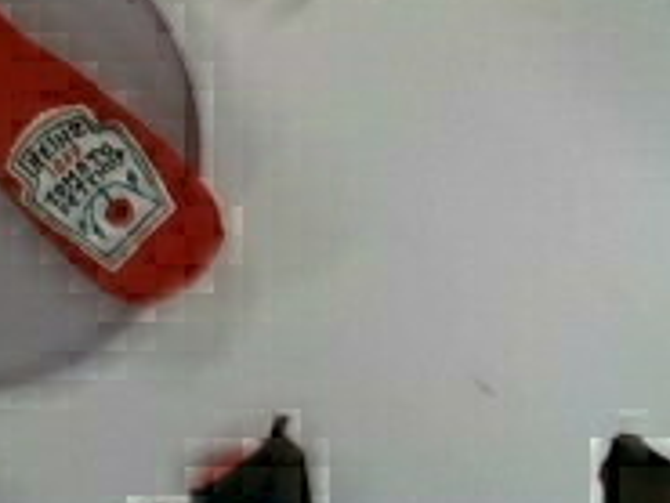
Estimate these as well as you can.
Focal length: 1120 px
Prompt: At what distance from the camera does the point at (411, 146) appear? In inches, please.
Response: 23 inches or so.

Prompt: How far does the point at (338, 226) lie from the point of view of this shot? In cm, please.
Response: I'd say 56 centimetres.

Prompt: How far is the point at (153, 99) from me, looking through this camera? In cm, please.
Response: Its depth is about 55 centimetres.

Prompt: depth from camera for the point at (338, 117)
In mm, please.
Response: The camera is 568 millimetres from the point at (338, 117).

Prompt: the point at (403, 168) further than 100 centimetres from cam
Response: No.

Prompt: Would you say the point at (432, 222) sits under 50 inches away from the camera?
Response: Yes.

